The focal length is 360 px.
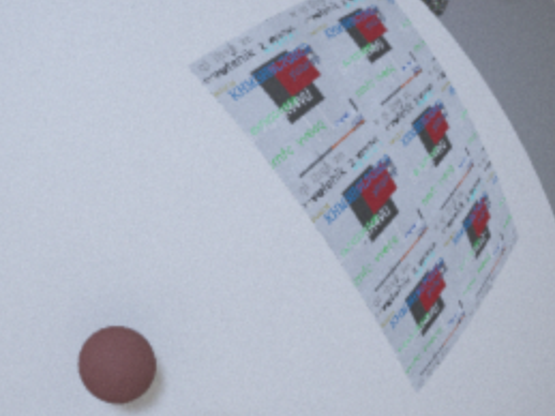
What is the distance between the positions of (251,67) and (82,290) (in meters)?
0.165

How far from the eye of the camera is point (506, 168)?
0.342 metres

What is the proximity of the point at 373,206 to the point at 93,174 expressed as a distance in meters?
0.180

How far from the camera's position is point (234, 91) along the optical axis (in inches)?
8.36

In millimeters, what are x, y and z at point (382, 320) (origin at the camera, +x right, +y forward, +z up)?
(78, 248, -77)

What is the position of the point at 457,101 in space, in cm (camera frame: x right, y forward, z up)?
(17.0, 30.9, 10.4)

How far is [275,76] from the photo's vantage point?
22.5 centimetres

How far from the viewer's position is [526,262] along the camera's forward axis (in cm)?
35.5

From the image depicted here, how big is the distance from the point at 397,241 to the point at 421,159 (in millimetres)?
70

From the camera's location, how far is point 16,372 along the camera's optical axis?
0.469 ft

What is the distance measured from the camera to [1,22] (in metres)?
0.155

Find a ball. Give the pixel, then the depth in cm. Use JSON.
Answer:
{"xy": [116, 365], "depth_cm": 13.5}

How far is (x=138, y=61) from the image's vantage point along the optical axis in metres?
0.189

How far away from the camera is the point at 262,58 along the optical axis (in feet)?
0.731
